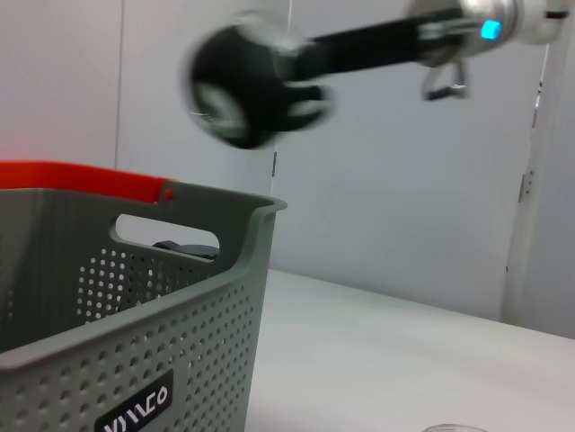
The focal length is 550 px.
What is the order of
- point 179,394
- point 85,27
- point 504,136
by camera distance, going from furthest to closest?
point 504,136, point 85,27, point 179,394

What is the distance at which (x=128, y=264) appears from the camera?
0.494m

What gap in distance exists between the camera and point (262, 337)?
2.149ft

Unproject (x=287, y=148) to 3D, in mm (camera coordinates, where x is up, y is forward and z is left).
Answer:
(122, 936, -10)

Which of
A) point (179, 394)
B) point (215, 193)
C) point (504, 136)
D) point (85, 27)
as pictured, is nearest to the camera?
point (179, 394)

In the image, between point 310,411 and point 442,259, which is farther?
point 442,259

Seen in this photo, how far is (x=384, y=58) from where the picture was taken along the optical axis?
42.3cm

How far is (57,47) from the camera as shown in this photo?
19.81 inches

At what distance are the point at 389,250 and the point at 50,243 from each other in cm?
55.9

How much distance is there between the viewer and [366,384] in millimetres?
565

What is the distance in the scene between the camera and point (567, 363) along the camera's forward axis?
2.244 ft

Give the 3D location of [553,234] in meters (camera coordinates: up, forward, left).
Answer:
(-0.022, 0.819, -0.403)

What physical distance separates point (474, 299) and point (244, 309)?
59.7 cm

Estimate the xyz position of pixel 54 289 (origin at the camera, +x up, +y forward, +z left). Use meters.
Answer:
(-0.064, 0.503, 0.208)

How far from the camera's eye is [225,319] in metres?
0.345

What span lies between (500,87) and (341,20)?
26.5cm

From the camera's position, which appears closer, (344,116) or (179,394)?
(179,394)

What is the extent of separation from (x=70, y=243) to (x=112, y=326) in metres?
0.293

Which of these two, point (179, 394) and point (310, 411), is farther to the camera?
point (310, 411)

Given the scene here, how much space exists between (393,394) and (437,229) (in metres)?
0.384

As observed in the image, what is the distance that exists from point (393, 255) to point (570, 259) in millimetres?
257

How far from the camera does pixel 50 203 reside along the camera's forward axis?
0.498 metres

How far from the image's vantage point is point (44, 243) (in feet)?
1.632
